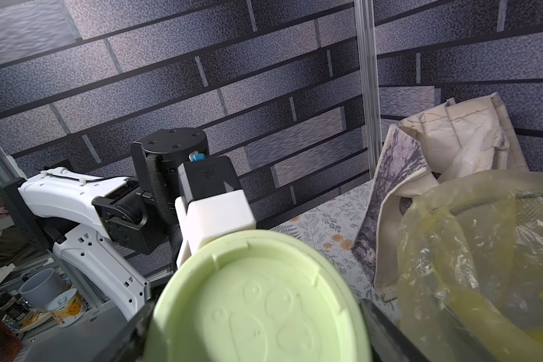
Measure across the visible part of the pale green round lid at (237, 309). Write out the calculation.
Real span ≈ 7.0 cm
Endpoints: (155, 309), (359, 309)
Apparent span = 359 - 155 = 204 px
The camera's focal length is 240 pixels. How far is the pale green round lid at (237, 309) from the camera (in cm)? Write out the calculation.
Depth = focal length * real span / apparent span = 240 * 7.0 / 204 = 8.2 cm
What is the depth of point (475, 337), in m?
0.158
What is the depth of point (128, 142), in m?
0.620
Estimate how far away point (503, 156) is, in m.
0.422
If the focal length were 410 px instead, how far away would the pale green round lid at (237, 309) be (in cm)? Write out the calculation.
Depth = focal length * real span / apparent span = 410 * 7.0 / 204 = 14.1 cm
